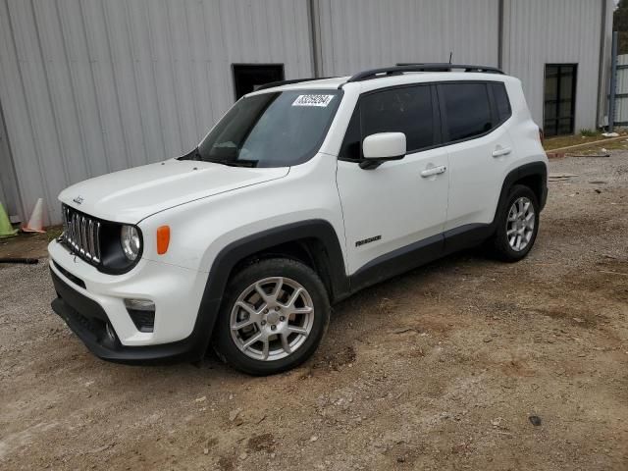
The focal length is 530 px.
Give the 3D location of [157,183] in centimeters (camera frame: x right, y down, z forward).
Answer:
(-98, -32, 328)

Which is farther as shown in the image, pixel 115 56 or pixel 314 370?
pixel 115 56

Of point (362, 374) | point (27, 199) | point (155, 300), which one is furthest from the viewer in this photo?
point (27, 199)

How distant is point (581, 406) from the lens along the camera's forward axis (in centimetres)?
282

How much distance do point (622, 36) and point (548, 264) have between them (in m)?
50.3

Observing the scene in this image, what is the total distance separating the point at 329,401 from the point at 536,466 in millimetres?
1107

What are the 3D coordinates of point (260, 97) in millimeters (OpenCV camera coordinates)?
(-440, -1135, 4328)

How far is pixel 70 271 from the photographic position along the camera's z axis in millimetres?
3176

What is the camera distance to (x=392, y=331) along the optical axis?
3.84 m

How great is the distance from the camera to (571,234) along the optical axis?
611 centimetres

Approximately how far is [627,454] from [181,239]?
2.42 meters

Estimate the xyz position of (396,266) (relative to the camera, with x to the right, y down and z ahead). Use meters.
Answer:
(0.62, 0.23, 3.95)

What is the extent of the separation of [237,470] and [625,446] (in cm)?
185

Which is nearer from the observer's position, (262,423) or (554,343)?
(262,423)

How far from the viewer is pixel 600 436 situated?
2.59m

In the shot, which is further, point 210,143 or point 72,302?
point 210,143

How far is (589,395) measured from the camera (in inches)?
115

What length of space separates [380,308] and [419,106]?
1.64 metres

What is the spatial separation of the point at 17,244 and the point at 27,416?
4.68 meters

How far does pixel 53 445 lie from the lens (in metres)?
2.78

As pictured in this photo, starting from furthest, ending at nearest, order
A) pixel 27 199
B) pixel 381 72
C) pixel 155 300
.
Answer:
pixel 27 199 > pixel 381 72 > pixel 155 300

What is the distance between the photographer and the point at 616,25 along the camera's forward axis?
5172 centimetres

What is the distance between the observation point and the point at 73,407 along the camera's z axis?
123 inches
